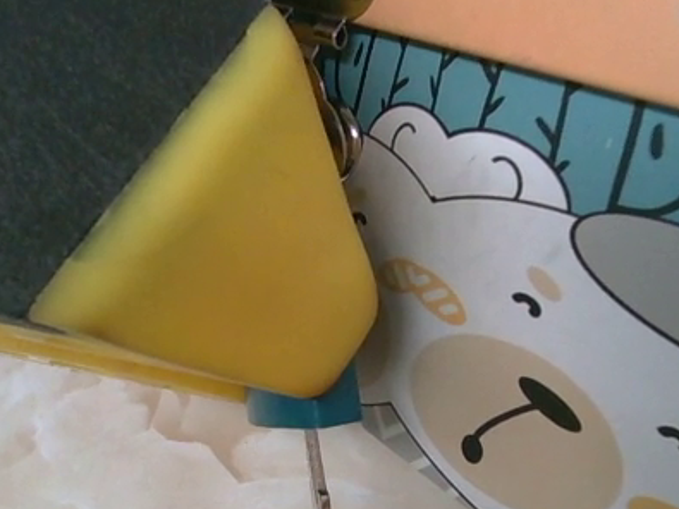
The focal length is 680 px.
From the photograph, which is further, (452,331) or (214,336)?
(452,331)

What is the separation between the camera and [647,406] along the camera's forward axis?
72 mm

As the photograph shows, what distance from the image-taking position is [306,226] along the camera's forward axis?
68 millimetres

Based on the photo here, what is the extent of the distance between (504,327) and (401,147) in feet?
0.085

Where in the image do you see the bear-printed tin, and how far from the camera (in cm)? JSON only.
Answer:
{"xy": [602, 403], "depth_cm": 7.6}

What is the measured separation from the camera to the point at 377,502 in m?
0.154

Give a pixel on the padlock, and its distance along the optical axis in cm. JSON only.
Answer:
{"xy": [296, 410], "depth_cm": 8.4}

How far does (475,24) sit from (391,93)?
15 millimetres

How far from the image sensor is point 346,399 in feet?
0.284

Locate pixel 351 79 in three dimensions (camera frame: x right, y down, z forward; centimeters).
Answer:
(0.2, -2.2, 8.9)

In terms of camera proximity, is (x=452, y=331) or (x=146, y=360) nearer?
(x=146, y=360)

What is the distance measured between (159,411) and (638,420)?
0.468 ft

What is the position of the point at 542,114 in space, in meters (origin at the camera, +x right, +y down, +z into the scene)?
(0.021, -0.014, 0.071)

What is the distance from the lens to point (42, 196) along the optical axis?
52 mm

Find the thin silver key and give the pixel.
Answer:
[322,506]

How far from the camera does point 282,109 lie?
62 millimetres

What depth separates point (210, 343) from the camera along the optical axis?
6.3 cm

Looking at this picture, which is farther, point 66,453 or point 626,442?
point 66,453

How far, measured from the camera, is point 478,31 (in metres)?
0.074
